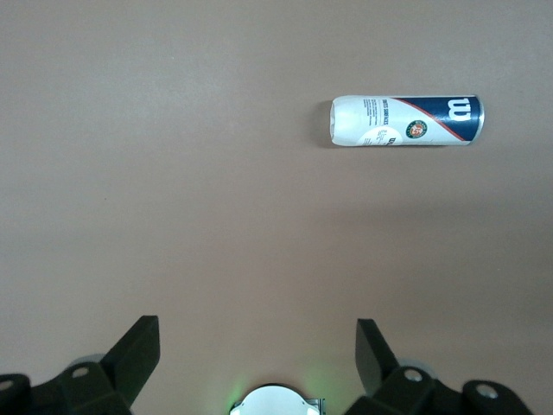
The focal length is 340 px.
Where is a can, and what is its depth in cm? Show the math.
Location: (364, 120)
Edge pixels: (330, 120), (483, 120)
Size in pixels = 483 - 330 = 153 px
Actual size ~ 21.7 cm
Distance = focal length * actual size / size in pixels = 340 * 21.7 / 153 = 48.2 cm
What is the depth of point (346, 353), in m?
0.668
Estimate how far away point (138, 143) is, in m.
0.568
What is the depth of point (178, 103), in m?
0.550
